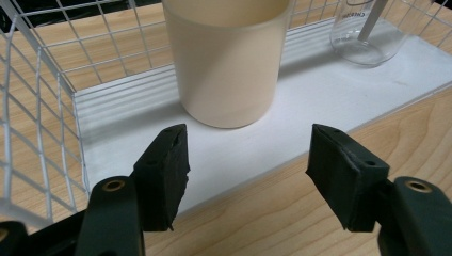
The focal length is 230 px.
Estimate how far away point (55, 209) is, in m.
0.168
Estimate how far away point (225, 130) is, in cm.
19.5
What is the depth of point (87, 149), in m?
0.182
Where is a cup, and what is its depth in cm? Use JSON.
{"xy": [226, 33], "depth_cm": 12.7}
